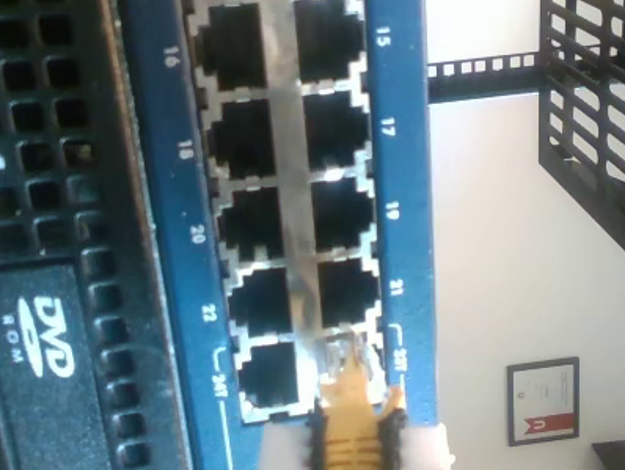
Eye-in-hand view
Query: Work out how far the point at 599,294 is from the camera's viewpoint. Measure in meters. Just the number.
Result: 4.53
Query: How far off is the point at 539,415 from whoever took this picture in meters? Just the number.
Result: 4.89
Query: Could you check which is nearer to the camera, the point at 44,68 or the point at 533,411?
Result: point at 44,68
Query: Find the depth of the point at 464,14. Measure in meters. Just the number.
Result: 2.97
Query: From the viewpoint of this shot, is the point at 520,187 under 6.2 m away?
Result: yes
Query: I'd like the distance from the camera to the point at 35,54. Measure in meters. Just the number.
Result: 0.13
